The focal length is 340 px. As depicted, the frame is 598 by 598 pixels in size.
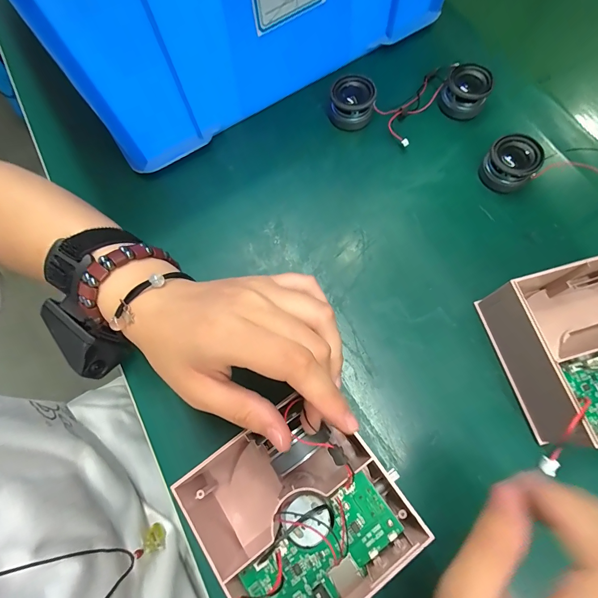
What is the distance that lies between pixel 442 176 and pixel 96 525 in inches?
14.76

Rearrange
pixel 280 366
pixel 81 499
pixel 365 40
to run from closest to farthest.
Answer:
pixel 280 366 < pixel 81 499 < pixel 365 40

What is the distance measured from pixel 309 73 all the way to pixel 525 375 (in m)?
0.312

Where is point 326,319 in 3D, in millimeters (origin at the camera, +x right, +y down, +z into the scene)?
(14, 10, 174)

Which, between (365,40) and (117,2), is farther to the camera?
(365,40)

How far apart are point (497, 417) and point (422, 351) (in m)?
0.065

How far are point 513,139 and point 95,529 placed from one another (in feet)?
1.371

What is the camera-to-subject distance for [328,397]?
148 mm

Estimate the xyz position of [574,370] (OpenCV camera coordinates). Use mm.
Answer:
(164, 43, 201)

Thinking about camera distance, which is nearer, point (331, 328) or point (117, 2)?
point (331, 328)

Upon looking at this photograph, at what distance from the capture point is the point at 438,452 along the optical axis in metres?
0.227

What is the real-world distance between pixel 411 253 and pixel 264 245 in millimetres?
123

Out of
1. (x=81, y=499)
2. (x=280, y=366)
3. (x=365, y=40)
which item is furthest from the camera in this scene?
(x=365, y=40)

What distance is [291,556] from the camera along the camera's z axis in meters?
0.185

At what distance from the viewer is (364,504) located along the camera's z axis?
191 millimetres

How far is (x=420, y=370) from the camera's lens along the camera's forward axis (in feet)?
0.812

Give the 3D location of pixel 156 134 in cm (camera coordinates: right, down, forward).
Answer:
(-15.5, -17.9, 37.0)

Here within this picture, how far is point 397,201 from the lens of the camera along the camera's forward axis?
289 millimetres

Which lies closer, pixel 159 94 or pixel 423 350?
pixel 423 350

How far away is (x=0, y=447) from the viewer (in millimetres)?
206

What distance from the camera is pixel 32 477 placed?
212 millimetres

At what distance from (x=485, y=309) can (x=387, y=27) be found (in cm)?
27.3

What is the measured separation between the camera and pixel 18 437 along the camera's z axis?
0.218 m
